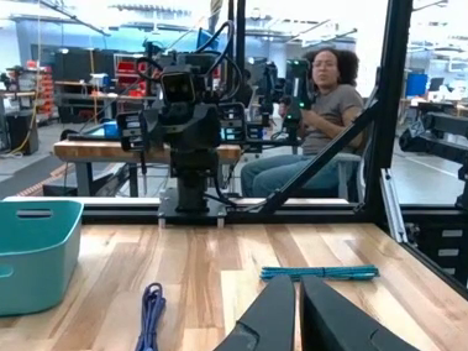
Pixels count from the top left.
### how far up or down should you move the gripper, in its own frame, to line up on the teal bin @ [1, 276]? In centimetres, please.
down by 13.3 cm

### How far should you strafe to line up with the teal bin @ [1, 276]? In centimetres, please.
left by 28.8 cm

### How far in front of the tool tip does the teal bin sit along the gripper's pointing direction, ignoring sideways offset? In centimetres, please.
approx. 27.0 cm

